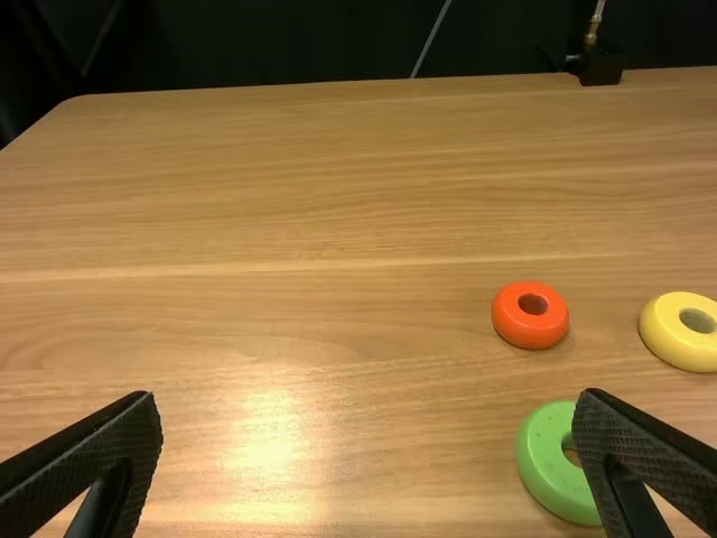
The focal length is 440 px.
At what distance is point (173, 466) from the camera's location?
0.693ft

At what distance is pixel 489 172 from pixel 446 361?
0.697 ft

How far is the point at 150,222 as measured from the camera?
36.2 centimetres

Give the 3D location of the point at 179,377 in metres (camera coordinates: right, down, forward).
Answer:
(-0.104, 0.063, 0.249)

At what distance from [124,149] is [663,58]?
2.367 feet

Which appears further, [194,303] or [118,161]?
[118,161]

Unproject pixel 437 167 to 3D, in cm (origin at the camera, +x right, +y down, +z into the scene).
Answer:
(7.0, -9.2, 40.5)

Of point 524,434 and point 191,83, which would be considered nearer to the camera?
point 524,434

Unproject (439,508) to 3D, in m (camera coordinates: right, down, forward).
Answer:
(0.034, 0.107, 0.192)

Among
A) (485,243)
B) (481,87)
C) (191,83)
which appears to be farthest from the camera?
(191,83)

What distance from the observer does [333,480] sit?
203 millimetres

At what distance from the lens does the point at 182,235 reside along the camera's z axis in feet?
1.134

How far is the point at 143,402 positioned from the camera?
3.07 inches

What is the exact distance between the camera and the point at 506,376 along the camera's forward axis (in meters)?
0.240

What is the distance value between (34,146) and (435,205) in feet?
1.454

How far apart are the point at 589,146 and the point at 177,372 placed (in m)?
0.411

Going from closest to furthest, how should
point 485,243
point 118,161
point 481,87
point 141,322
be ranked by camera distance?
1. point 141,322
2. point 485,243
3. point 118,161
4. point 481,87

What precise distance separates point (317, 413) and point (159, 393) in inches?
3.55

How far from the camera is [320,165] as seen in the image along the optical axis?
0.416m

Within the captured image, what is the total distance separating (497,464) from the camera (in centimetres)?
20.5

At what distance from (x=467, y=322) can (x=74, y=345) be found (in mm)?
244

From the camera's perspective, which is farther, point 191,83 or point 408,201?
point 191,83

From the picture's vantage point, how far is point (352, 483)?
20.2cm
